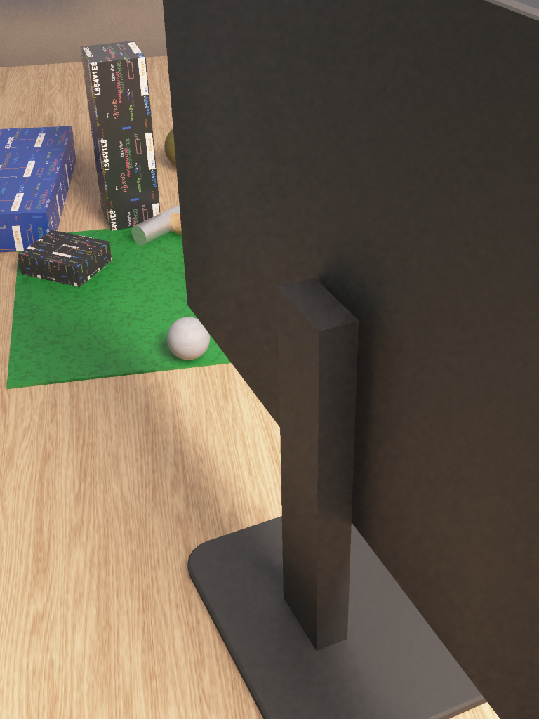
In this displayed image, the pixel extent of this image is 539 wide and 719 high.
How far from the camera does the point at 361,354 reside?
0.55 meters

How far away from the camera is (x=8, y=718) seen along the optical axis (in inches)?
25.79

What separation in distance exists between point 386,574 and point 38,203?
2.295ft

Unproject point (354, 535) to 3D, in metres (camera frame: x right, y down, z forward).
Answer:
(0.068, 0.142, 0.778)

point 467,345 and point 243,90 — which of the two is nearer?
point 467,345

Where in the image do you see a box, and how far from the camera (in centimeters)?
(121, 132), 118.9 centimeters

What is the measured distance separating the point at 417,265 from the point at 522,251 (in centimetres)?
8.5

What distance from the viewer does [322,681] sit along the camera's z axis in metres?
0.66

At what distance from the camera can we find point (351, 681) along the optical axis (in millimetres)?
662

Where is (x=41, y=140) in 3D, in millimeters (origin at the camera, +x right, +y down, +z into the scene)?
(-329, -316, 1384)

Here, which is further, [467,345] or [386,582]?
[386,582]

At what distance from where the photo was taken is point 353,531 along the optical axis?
78.1cm

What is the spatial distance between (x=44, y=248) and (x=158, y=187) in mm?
267

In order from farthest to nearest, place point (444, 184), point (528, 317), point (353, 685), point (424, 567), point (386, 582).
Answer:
point (386, 582)
point (353, 685)
point (424, 567)
point (444, 184)
point (528, 317)

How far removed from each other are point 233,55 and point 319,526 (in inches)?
12.07

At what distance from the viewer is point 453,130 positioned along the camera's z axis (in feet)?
1.34

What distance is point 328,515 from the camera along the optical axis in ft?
2.02

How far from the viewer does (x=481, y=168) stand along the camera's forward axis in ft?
1.30
